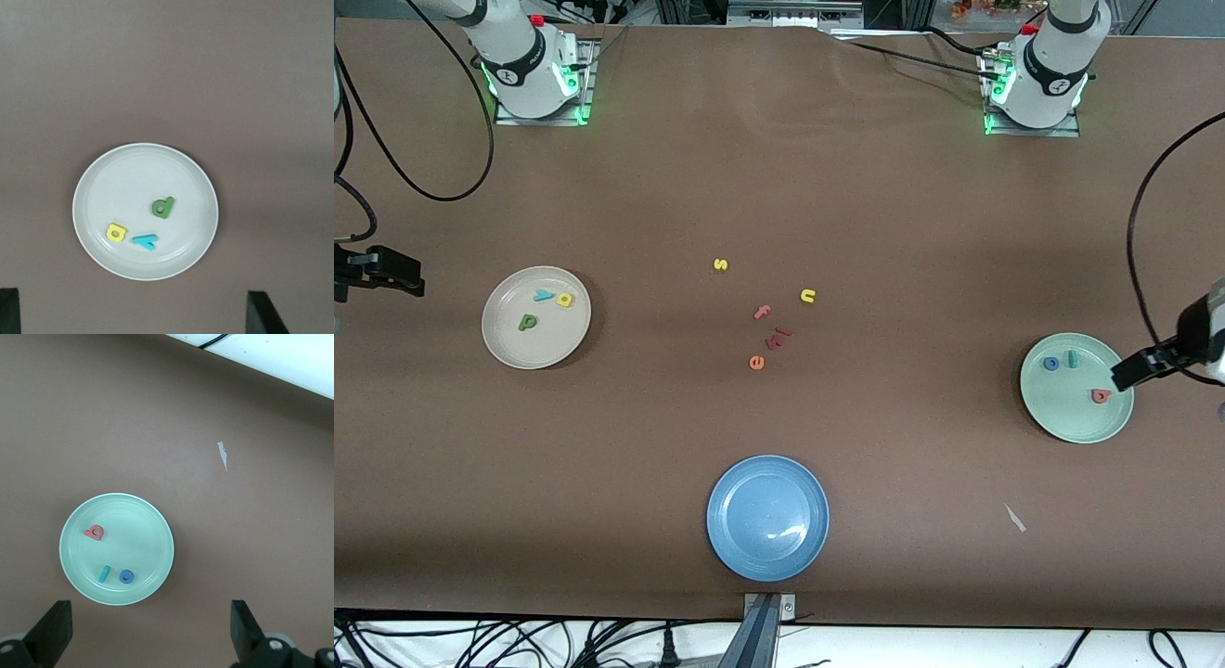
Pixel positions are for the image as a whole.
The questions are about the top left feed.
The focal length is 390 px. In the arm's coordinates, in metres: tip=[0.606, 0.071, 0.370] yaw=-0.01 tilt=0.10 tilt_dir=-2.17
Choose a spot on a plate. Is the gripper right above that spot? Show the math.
Plate: pixel (130, 177)
Spot straight below the gripper: (165, 151)
Gap right in the picture ≈ -0.049 m
Gap up in the picture ≈ -0.039 m
Picture right, in the arm's axes = (cos(yaw), sin(yaw)) = (cos(-0.01), sin(-0.01)) = (1.000, -0.010)
Picture up, in the arm's axes = (-sin(yaw), cos(yaw)) = (0.010, 1.000)
Move = gap right × picture right + gap up × picture up = -0.049 × (1.000, -0.010) + (-0.039) × (0.010, 1.000) = (-0.049, -0.039) m
Target = tip + move = (0.606, 0.071) + (-0.049, -0.039) = (0.557, 0.032) m
Length of the move = √((-0.049)² + (-0.039)²) = 0.063 m
Lined up (within 0.02 m)? 0.063 ≥ 0.02, so no
